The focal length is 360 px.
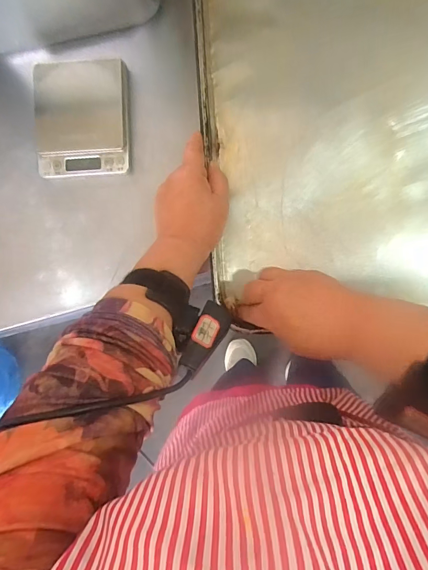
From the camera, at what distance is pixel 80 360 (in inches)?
9.85

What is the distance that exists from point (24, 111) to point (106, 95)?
0.108 m

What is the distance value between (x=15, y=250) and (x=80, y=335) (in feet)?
0.740

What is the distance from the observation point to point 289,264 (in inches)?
15.84

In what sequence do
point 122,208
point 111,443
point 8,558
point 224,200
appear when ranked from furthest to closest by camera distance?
point 122,208, point 224,200, point 111,443, point 8,558

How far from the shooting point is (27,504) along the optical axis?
0.181m

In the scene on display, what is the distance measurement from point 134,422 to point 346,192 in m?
0.317

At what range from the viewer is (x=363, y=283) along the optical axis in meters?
0.398

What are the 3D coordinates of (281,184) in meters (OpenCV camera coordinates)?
(0.075, -0.110, 0.401)

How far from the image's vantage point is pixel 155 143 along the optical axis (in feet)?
1.370

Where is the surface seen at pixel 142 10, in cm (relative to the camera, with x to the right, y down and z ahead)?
(-7.8, -29.9, 39.6)

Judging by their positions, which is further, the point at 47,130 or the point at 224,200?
the point at 47,130

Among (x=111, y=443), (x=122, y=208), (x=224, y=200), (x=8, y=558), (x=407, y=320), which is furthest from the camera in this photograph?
(x=122, y=208)

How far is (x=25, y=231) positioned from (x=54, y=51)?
0.714 feet

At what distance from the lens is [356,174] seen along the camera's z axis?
0.396 m

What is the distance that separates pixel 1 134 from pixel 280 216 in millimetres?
338

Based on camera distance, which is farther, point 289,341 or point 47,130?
point 47,130

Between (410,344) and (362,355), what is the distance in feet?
0.118

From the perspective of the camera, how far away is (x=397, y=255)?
39.0cm

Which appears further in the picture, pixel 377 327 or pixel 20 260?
pixel 20 260

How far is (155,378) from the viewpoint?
275 millimetres

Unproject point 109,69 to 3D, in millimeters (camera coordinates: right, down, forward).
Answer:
(-114, -234, 395)

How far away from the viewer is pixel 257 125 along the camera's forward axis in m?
0.399
